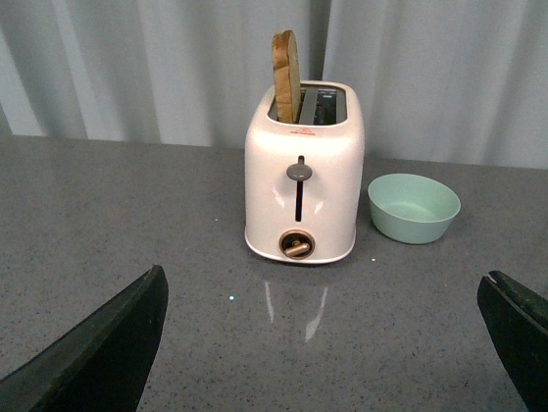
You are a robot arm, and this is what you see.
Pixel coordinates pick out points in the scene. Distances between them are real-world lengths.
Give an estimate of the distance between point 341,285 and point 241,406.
171 mm
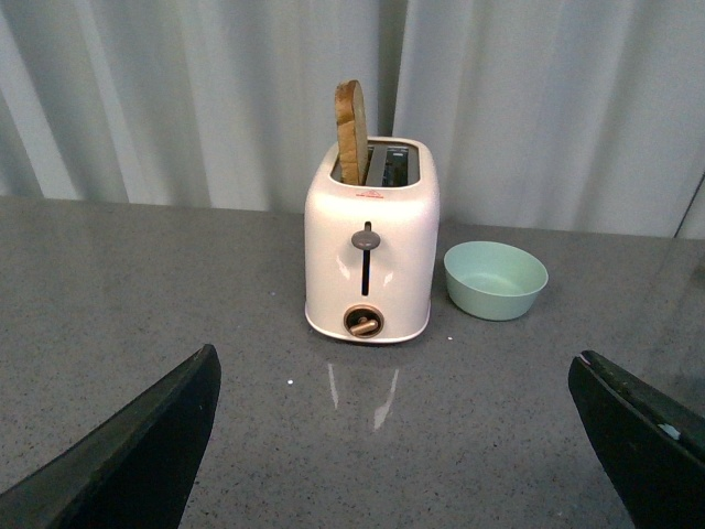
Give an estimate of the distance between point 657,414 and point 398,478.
288 mm
